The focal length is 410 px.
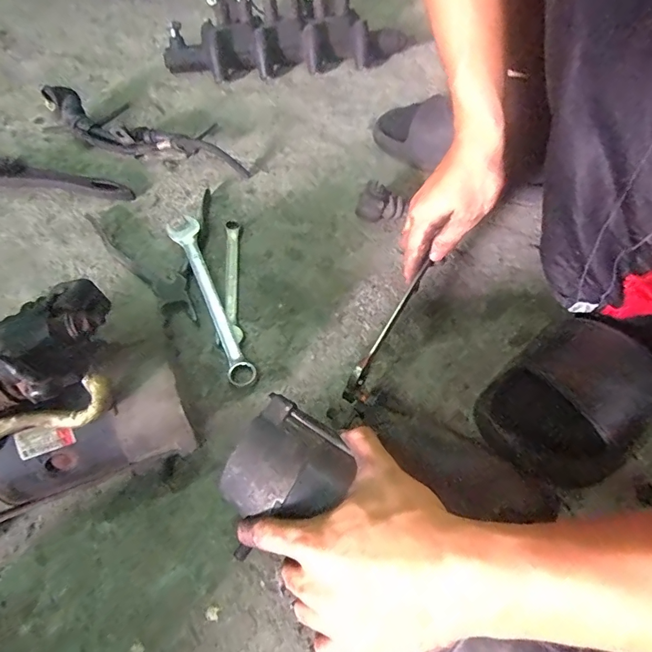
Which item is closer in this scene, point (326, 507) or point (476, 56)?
point (326, 507)

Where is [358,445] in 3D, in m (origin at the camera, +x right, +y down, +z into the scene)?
(0.022, 0.081, 0.281)

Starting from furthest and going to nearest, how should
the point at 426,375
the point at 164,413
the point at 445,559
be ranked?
the point at 426,375 > the point at 164,413 > the point at 445,559

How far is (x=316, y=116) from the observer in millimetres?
631

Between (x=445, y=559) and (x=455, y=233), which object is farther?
(x=455, y=233)

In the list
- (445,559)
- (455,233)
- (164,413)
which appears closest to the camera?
(445,559)

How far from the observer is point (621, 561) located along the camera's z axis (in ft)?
0.60

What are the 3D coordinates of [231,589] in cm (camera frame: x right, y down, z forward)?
(-7.4, 20.8, 32.6)

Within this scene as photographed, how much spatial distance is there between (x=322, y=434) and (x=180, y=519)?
15.5 cm

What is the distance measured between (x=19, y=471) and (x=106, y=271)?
0.810ft

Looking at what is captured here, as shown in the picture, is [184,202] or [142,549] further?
[184,202]

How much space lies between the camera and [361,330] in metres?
0.45

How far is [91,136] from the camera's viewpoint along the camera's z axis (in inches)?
22.40

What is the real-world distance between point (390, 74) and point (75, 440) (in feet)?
2.30

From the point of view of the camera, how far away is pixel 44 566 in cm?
32.9

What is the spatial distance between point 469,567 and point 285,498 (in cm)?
12.2

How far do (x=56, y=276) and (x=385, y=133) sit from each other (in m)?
0.46

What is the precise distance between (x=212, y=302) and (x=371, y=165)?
30.3cm

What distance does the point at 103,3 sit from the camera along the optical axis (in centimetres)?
76.0

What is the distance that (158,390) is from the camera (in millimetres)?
315

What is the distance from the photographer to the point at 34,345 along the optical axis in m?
0.27

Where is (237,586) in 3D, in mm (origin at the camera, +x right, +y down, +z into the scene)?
(-70, 206, 328)

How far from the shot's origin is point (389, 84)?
2.225 ft
